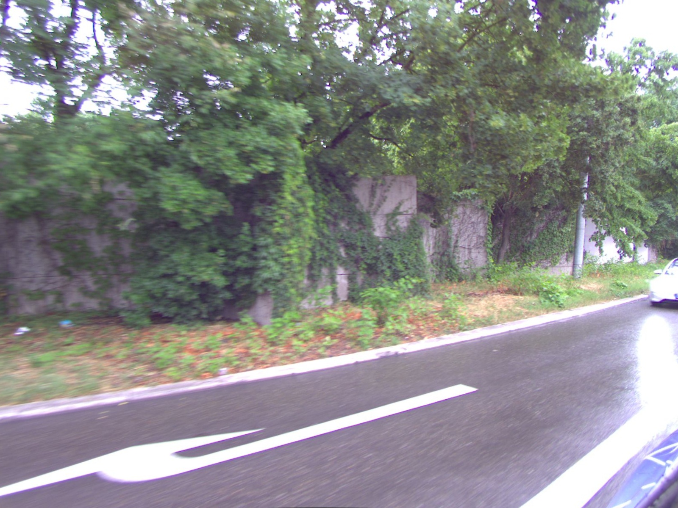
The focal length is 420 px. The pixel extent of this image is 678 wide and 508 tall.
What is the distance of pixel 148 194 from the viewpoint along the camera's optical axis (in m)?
5.83

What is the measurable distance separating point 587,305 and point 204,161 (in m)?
10.6

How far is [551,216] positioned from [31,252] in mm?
18251

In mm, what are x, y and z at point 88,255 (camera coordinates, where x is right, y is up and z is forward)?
(-4986, -35, 8188)

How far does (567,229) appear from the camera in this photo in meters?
18.3

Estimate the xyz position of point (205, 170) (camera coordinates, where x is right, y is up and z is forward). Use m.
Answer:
(-1.91, 1.15, 5.92)

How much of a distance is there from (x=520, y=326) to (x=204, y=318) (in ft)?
20.6

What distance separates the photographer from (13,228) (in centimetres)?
725

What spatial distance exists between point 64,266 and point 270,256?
4.29m

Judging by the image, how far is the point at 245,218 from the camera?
26.5 feet

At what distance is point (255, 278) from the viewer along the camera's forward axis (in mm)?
7288

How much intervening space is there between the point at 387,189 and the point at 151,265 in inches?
246

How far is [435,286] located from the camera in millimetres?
13333

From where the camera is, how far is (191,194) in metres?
5.64

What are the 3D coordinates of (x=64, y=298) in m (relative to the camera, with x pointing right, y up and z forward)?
(-5.31, -0.82, 7.93)

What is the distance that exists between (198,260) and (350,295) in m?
4.98

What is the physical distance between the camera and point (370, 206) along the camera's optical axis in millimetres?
10983

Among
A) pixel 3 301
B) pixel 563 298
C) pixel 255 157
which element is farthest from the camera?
pixel 563 298

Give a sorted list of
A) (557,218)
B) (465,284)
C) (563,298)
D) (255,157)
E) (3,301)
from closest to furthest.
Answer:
(255,157) → (3,301) → (563,298) → (465,284) → (557,218)

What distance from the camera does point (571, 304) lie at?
36.7 feet

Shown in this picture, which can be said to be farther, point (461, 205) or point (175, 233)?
point (461, 205)

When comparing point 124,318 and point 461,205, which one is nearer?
point 124,318

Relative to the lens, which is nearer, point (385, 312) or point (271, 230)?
point (271, 230)
